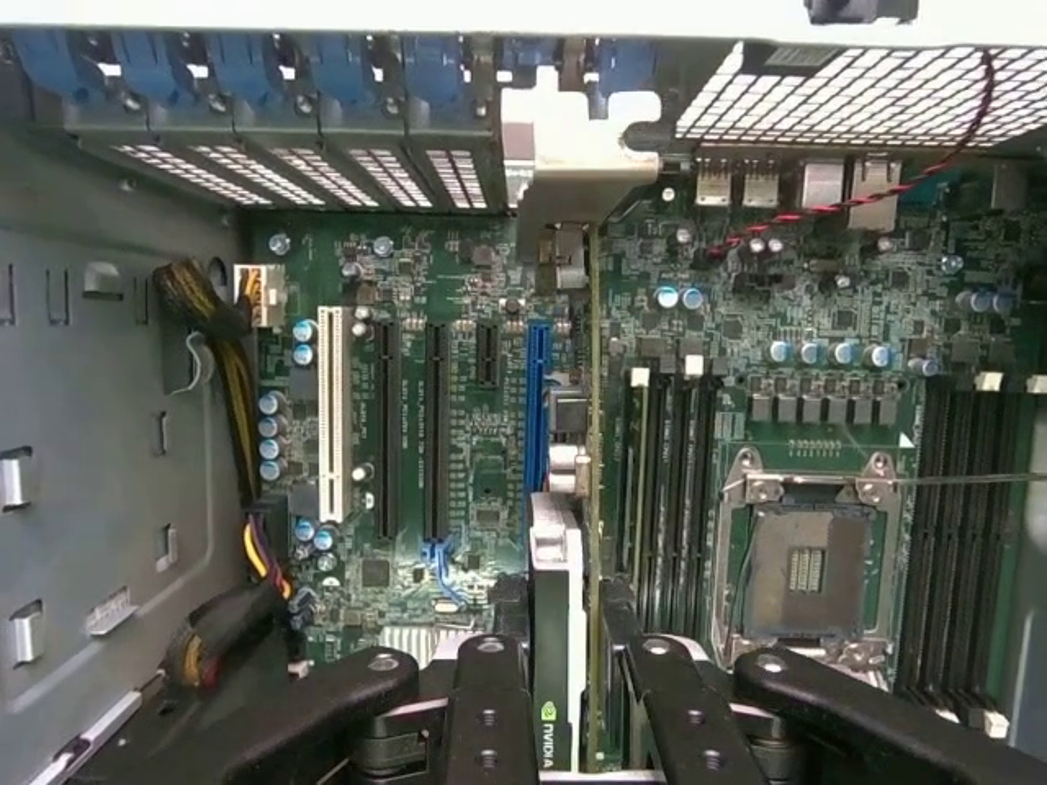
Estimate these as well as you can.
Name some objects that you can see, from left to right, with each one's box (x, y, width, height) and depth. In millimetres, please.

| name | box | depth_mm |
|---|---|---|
| blue plastic latch | [13, 29, 93, 76] | 137 |
| blue plastic latch | [113, 31, 83, 77] | 136 |
| blue plastic latch | [204, 34, 81, 76] | 136 |
| green motherboard | [249, 182, 798, 510] | 264 |
| blue plastic latch | [299, 34, 79, 77] | 136 |
| white pci slot | [317, 307, 35, 216] | 255 |
| black pcie slot | [375, 321, 27, 219] | 266 |
| blue plastic latch | [401, 36, 67, 77] | 137 |
| black pcie slot | [422, 324, 28, 217] | 255 |
| black ram slot | [476, 324, 23, 64] | 253 |
| blue pcie slot | [524, 321, 27, 189] | 257 |
| blue plastic latch | [595, 39, 61, 57] | 134 |
| black pcie slot | [636, 373, 35, 260] | 264 |
| black ram slot | [661, 378, 33, 257] | 268 |
| black ram slot | [677, 376, 41, 263] | 267 |
| red black wire | [707, 49, 289, 208] | 142 |
| black pcie slot | [895, 379, 57, 323] | 263 |
| black pcie slot | [921, 391, 52, 314] | 263 |
| black pcie slot | [946, 394, 62, 322] | 270 |
| black pcie slot | [968, 392, 64, 316] | 261 |

